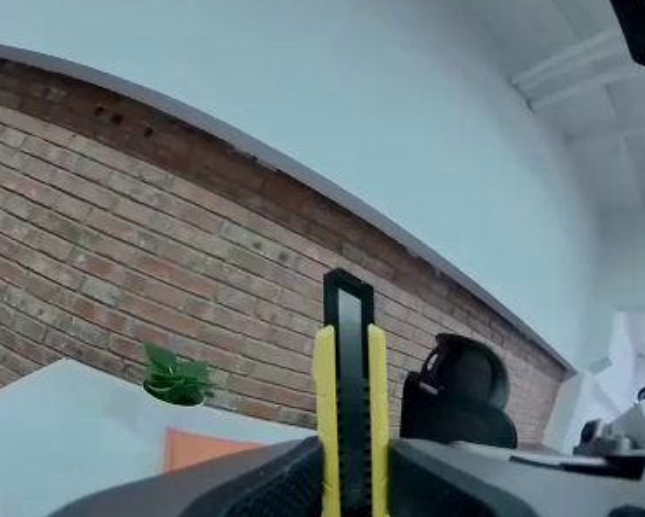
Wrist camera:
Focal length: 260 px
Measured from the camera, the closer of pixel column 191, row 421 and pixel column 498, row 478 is pixel column 498, row 478.
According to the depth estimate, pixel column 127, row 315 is 646 millimetres from the camera.
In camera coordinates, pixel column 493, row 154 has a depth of 1117 millimetres.
